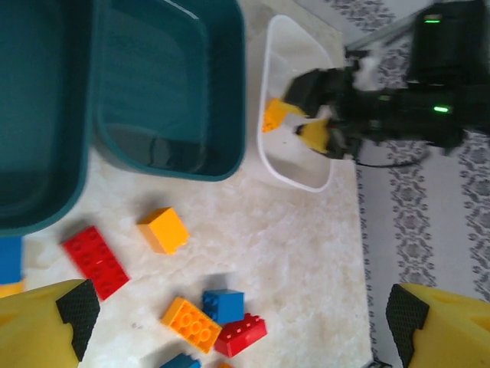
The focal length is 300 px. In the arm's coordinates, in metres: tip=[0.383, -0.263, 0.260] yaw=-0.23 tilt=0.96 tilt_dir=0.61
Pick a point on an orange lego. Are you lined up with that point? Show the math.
Orange lego: at (182, 317)
Spot straight below the gripper: (54, 262)
Offset right in the picture ~ 0.121 m
Offset up in the picture ~ -0.059 m
Picture right, in the arm's axes = (cos(yaw), sin(yaw)) = (cos(-0.23), sin(-0.23)) = (0.974, -0.228)
Picture up, in the arm's axes = (-sin(yaw), cos(yaw)) = (0.228, 0.974)
Move = offset right * picture right + offset up * picture up = 0.121 * (0.974, -0.228) + (-0.059) * (0.228, 0.974) = (0.104, -0.085) m
Goal = tip + move = (0.383, -0.263) + (0.104, -0.085) = (0.487, -0.348) m
Distance to move = sqrt(0.104**2 + (-0.085)**2) = 0.134 m
Lined up (within 0.02 m)? 0.134 >= 0.02, so no
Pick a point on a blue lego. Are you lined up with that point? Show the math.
Blue lego: at (223, 304)
Spot straight below the gripper: (54, 262)
Offset right in the picture ~ 0.169 m
Offset up in the picture ~ -0.050 m
Picture right, in the arm's axes = (cos(yaw), sin(yaw)) = (cos(-0.23), sin(-0.23)) = (0.974, -0.228)
Picture up, in the arm's axes = (-sin(yaw), cos(yaw)) = (0.228, 0.974)
Move = offset right * picture right + offset up * picture up = 0.169 * (0.974, -0.228) + (-0.050) * (0.228, 0.974) = (0.153, -0.087) m
Goal = tip + move = (0.383, -0.263) + (0.153, -0.087) = (0.536, -0.350) m
Distance to move = sqrt(0.153**2 + (-0.087)**2) = 0.176 m
Lined up (within 0.02 m)? 0.176 >= 0.02, so no
